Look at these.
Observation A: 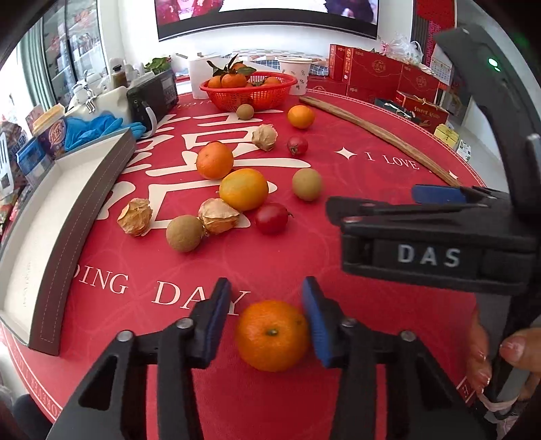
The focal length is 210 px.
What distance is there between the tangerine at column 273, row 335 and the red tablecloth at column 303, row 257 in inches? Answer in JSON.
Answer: {"answer_in": 2.6}
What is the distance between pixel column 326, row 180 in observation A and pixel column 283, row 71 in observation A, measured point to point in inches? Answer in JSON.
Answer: {"answer_in": 12.5}
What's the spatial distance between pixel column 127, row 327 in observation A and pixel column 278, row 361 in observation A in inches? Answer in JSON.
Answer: {"answer_in": 4.1}
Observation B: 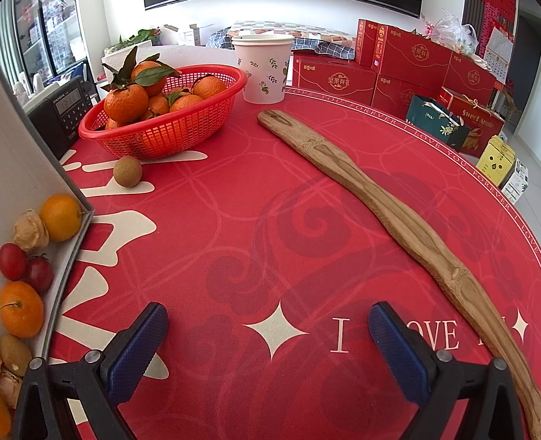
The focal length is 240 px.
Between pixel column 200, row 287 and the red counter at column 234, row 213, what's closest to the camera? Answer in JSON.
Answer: {"answer": "pixel column 200, row 287"}
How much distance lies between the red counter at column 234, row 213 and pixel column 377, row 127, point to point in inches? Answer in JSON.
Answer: {"answer_in": 7.9}
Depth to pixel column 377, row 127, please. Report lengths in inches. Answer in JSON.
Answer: {"answer_in": 9.5}
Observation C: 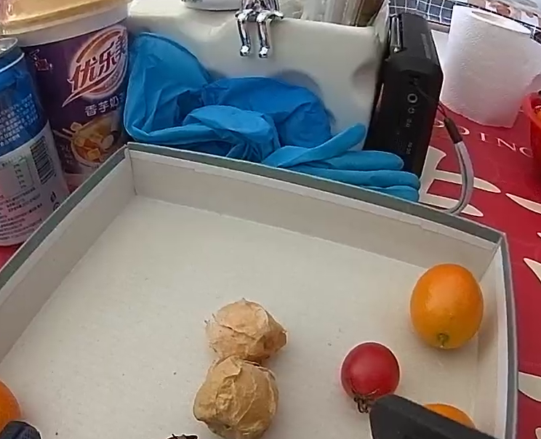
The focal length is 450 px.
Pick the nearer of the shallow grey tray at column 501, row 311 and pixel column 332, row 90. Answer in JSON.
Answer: {"answer": "shallow grey tray at column 501, row 311"}
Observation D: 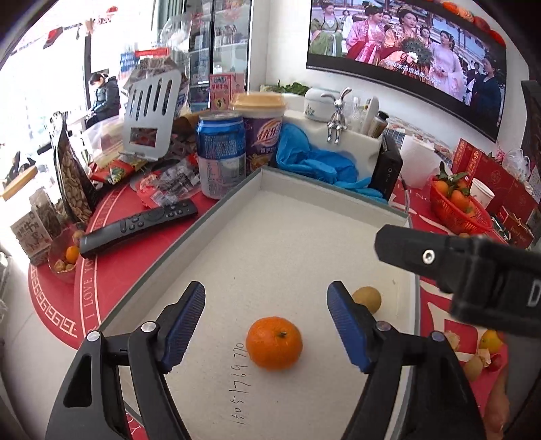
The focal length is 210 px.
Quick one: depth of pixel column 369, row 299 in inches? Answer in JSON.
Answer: {"answer_in": 5.6}
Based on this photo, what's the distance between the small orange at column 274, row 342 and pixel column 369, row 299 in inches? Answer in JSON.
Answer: {"answer_in": 3.3}
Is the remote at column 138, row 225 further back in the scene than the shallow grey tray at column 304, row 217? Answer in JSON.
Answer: {"answer": false}
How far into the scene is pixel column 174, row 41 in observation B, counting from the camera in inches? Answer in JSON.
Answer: {"answer_in": 48.4}
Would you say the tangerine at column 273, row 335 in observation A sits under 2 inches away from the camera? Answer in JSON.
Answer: {"answer": false}
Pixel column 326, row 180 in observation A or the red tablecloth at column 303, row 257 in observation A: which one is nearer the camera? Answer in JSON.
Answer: {"answer": "red tablecloth at column 303, row 257 in observation A"}
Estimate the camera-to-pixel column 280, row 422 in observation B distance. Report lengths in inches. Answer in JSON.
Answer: {"answer_in": 3.0}
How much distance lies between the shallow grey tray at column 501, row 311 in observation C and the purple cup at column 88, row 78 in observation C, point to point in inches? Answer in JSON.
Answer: {"answer_in": 9.5}
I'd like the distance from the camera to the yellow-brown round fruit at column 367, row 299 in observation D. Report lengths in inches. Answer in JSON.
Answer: {"answer_in": 5.7}
